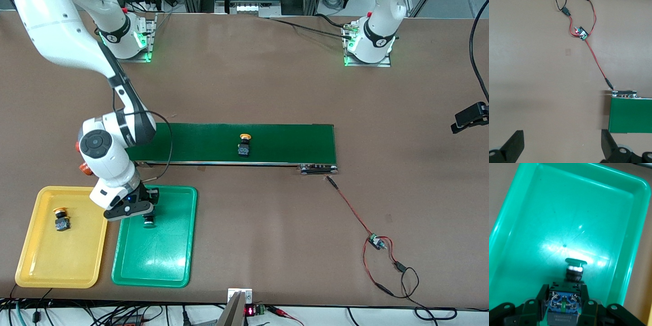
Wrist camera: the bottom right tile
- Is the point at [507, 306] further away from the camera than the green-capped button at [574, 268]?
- no
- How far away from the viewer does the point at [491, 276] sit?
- 0.237 m
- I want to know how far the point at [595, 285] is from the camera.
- 0.243 m
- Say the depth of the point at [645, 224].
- 0.262 m
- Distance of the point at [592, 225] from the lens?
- 0.259 m
